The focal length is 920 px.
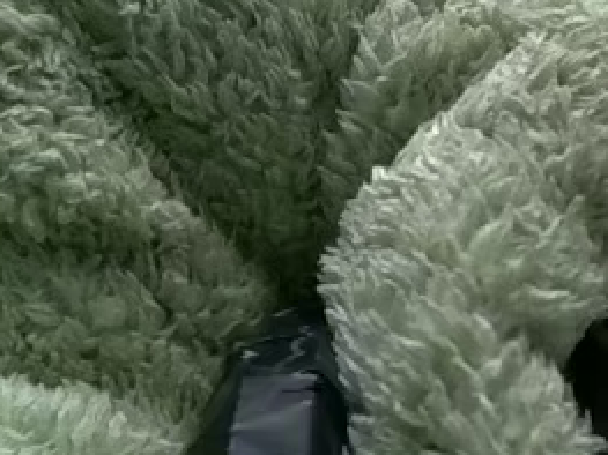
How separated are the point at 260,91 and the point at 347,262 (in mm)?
26

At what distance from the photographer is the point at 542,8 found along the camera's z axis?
3.31 inches

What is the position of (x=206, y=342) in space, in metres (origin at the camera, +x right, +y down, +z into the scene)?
(-0.010, 0.012, 0.093)

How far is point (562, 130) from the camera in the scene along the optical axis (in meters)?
0.072

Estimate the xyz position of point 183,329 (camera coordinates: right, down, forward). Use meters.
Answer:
(-0.012, 0.010, 0.091)

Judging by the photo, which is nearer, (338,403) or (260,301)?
(338,403)

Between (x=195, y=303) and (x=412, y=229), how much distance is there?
0.031 m

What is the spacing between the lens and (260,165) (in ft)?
0.303

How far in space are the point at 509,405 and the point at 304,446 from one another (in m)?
0.014

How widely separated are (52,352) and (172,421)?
0.013m

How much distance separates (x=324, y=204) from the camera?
0.093 m

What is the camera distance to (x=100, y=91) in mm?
92

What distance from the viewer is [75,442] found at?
0.246 ft

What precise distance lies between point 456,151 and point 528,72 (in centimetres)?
1.0

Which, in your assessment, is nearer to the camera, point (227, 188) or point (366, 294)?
point (366, 294)

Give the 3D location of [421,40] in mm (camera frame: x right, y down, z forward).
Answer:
(11, -18, 87)

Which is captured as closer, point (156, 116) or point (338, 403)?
point (338, 403)

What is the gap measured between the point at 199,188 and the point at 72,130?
14 mm

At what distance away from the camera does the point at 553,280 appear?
66 millimetres

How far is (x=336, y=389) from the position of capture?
6.6cm

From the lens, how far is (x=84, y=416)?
0.257 feet
